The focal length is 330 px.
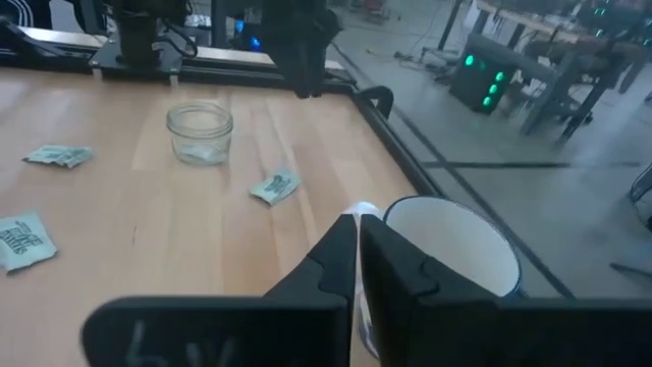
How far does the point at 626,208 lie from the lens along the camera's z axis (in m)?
2.367

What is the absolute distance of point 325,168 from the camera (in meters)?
0.429

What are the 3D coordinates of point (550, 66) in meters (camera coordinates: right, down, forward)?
(2.003, -1.042, 2.914)

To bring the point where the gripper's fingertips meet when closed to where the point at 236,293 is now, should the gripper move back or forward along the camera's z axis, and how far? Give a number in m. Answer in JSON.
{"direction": "forward", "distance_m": 0.155}

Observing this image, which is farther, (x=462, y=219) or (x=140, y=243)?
(x=140, y=243)

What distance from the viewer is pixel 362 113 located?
585mm

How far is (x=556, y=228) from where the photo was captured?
2.021 m

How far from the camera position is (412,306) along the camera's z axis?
5.8 centimetres

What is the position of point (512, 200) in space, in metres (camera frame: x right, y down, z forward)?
(1.244, 0.109, 2.182)

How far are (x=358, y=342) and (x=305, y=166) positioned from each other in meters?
0.230

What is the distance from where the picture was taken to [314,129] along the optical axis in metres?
0.507

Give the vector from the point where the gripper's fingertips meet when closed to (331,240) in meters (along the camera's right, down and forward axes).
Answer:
(-0.009, -0.004, -0.026)

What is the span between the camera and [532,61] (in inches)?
118.88

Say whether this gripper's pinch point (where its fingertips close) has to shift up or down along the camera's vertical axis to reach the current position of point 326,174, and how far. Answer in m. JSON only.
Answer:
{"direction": "up", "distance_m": 0.030}

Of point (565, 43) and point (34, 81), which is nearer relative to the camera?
point (34, 81)

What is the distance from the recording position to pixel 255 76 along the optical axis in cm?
58.8

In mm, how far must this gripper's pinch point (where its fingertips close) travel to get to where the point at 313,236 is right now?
225

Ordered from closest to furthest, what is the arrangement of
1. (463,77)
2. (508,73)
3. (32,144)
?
(32,144) < (508,73) < (463,77)

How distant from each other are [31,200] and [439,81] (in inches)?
167.02

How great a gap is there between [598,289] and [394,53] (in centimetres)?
351.4

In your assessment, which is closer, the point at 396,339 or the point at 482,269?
the point at 396,339

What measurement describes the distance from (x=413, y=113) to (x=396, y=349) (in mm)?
3165

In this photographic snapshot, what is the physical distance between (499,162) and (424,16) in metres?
2.540

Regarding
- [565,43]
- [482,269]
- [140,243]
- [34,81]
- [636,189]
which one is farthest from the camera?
[565,43]

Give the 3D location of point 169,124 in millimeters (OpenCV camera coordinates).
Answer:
(-174, -66, 366)

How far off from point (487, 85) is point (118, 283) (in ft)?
12.165

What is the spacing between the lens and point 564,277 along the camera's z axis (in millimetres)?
1683
